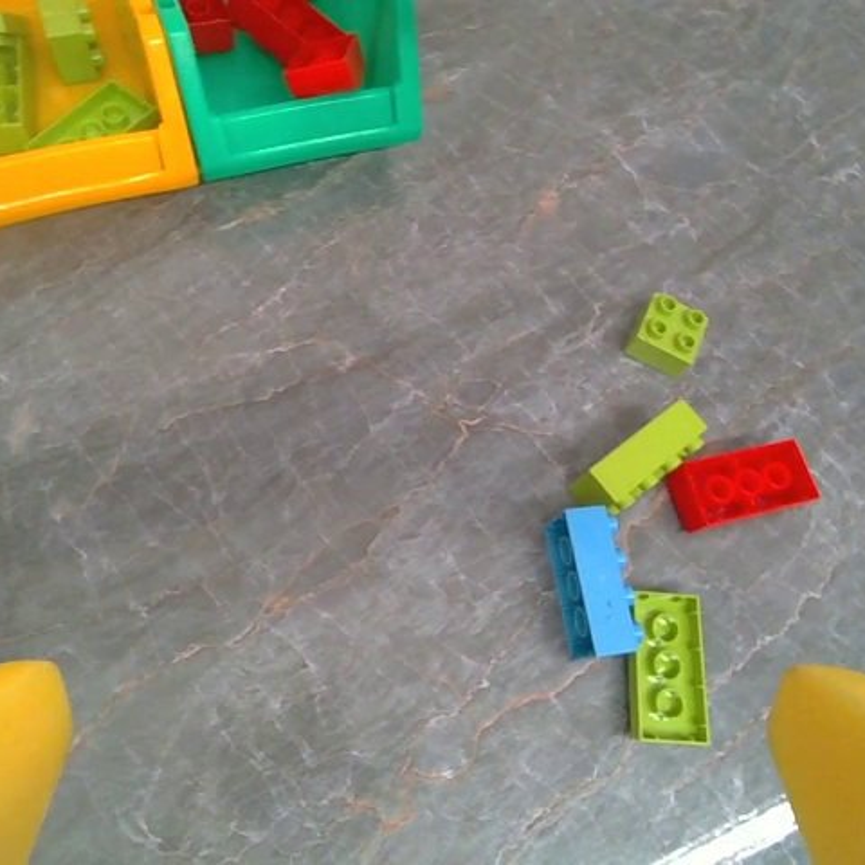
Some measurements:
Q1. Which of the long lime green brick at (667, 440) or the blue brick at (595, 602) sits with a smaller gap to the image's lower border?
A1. the blue brick

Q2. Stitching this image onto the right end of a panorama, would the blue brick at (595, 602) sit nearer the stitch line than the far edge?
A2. no

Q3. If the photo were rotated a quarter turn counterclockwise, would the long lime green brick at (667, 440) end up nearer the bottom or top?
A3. top

